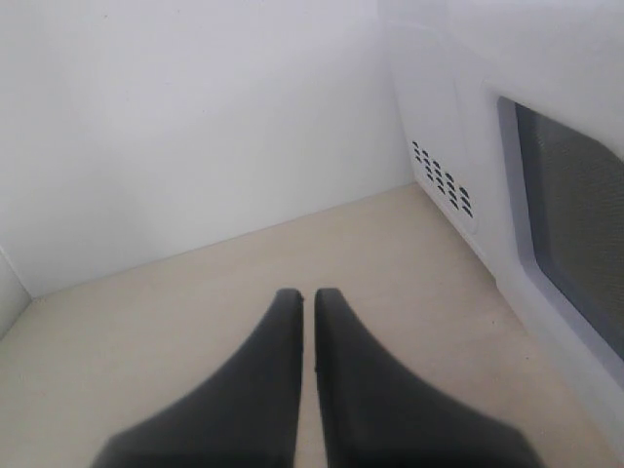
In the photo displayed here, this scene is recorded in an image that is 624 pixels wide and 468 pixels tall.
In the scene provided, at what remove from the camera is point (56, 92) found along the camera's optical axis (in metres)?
0.596

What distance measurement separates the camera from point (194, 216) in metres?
0.686

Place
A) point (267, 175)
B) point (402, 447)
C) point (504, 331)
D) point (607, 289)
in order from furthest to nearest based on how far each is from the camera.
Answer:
1. point (267, 175)
2. point (504, 331)
3. point (607, 289)
4. point (402, 447)

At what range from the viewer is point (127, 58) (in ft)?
1.926

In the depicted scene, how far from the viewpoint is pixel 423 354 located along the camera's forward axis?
0.399 metres

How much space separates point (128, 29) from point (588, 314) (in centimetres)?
55.1

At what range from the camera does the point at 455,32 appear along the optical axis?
0.351 metres

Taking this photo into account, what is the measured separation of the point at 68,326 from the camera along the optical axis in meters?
0.620

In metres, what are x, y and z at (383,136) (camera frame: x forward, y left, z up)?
(0.662, -0.101, 0.104)

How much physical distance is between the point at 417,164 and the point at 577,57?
403 millimetres

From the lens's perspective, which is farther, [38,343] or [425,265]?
[38,343]

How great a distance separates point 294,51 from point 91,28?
0.790 ft

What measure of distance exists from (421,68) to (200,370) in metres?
0.363

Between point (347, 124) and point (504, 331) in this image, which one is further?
point (347, 124)

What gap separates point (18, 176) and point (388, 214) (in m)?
0.490

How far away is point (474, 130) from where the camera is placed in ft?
1.217

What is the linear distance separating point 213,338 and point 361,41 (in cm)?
39.8

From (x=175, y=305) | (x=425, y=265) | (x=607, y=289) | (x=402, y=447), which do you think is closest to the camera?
(x=402, y=447)

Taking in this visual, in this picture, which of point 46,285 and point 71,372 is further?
point 46,285

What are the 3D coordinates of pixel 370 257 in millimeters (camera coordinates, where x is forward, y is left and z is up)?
(555, -69, -52)

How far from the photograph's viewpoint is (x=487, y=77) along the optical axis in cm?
32.2

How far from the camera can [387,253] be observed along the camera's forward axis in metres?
0.551

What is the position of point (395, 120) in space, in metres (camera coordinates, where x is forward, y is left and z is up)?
(0.653, -0.116, 0.125)
